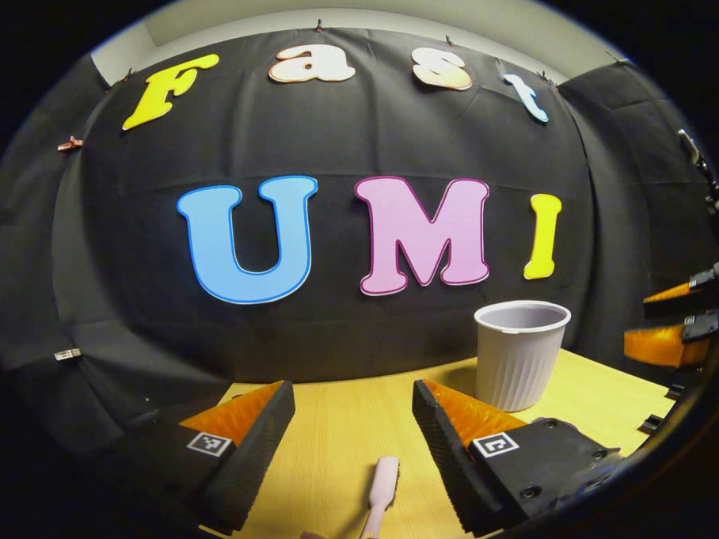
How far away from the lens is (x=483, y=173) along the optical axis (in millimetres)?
574

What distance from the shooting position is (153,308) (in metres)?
0.451

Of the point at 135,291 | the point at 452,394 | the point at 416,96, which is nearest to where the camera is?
the point at 452,394

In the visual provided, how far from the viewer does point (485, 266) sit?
0.586 m

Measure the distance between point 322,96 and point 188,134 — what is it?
35.3 cm

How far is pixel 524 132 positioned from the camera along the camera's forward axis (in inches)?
23.28

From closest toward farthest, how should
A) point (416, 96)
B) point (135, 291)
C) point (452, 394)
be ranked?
1. point (452, 394)
2. point (135, 291)
3. point (416, 96)

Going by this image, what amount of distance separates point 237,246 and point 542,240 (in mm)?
812

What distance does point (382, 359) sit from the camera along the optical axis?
0.578 m

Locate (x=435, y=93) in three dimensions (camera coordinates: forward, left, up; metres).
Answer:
(0.547, -0.231, 0.583)

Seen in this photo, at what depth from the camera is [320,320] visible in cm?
53.5

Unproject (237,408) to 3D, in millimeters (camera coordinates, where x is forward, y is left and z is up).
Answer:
(98, 60, -79)

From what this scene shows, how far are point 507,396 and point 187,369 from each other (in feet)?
2.417

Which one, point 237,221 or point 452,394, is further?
point 237,221

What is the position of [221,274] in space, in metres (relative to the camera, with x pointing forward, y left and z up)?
(0.477, 0.290, -0.011)

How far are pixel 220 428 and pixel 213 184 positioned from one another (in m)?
0.539

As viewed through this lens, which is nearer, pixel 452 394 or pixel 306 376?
pixel 452 394

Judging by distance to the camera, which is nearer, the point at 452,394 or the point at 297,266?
the point at 452,394

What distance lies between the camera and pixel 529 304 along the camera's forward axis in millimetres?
497

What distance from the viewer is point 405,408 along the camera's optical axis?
477 mm

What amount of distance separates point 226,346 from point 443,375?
551mm

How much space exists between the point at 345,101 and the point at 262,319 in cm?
62.4

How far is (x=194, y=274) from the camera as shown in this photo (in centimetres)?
46.6
